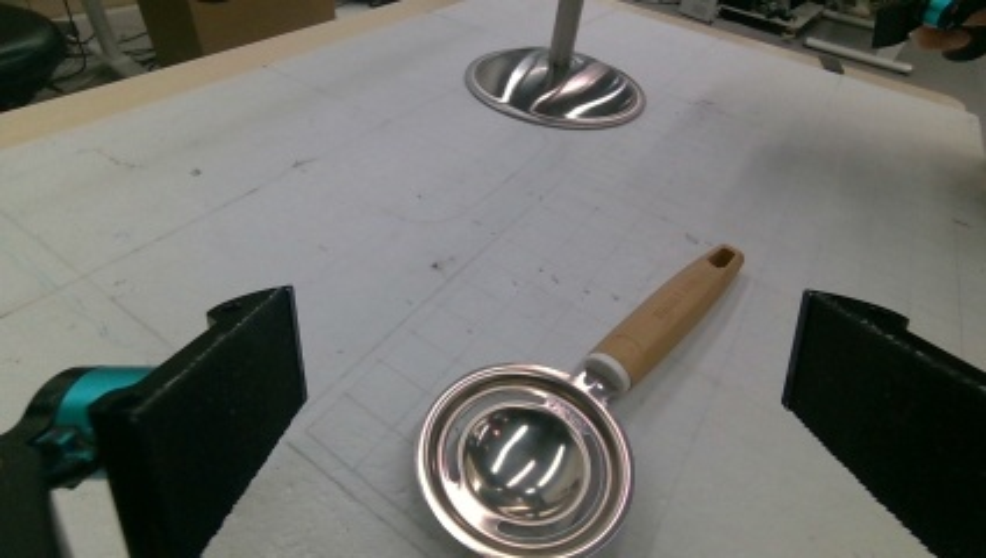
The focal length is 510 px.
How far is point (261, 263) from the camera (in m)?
0.24
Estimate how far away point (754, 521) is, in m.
0.17
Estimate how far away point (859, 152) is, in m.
0.40
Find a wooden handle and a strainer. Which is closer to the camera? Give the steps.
Wooden handle: at (642, 340), depth ~ 20.1 cm
Strainer: at (524, 461), depth ~ 17.5 cm
Comparison: 17.5 < 20.1
Closer to the camera: strainer
